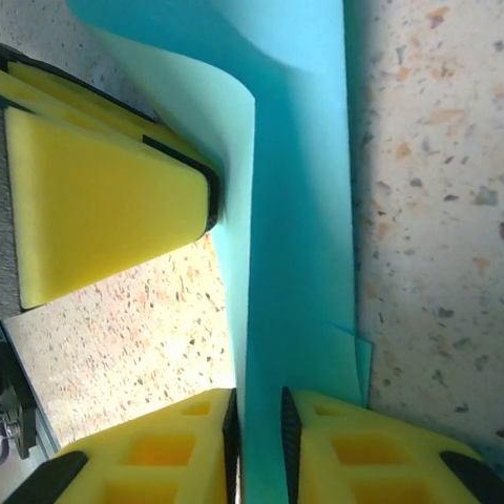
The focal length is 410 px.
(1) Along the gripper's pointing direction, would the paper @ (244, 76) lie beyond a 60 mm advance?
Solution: No
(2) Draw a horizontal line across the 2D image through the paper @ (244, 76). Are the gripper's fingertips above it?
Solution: No
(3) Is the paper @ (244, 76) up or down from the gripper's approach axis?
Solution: Up
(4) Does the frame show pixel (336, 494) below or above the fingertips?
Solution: Below
